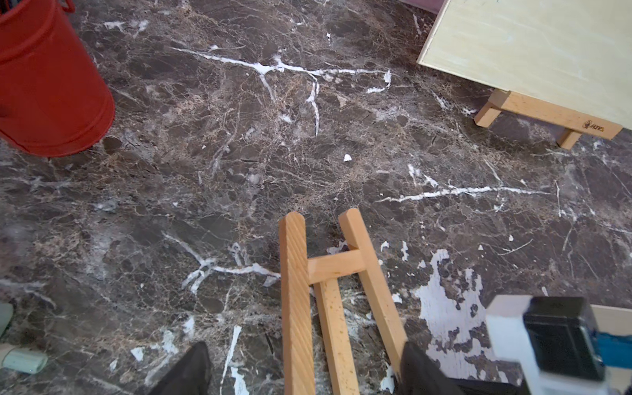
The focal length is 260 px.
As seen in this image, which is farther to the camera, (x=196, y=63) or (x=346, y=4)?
(x=346, y=4)

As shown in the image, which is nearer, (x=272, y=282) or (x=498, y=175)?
(x=272, y=282)

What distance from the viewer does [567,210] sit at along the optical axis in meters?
0.39

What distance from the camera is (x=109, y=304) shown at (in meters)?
0.20

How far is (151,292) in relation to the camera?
21.2 centimetres

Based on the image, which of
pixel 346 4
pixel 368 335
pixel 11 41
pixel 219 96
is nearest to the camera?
pixel 11 41

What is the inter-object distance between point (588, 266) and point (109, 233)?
0.56 m

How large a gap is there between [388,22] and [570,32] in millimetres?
216

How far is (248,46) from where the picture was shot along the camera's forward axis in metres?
0.32

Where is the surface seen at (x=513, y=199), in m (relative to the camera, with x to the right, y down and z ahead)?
(0.265, 0.003, 0.368)

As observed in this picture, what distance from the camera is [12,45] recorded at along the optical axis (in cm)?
14.6

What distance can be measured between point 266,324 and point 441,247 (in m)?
0.21

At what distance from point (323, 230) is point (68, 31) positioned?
0.816 feet

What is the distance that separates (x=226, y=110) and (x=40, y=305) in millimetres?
222

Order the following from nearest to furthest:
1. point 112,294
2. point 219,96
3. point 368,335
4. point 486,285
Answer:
point 112,294 → point 368,335 → point 219,96 → point 486,285

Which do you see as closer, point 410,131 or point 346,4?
point 410,131

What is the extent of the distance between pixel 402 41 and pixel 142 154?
38.3cm

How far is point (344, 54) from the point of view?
36.5 cm

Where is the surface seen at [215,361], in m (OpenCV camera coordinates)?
(-0.083, 0.126, 0.209)

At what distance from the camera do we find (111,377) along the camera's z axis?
18.7 cm

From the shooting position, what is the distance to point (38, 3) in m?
0.15

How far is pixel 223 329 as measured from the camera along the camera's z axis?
218 millimetres

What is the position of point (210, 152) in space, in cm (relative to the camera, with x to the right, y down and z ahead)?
(-10.8, -4.3, 26.6)
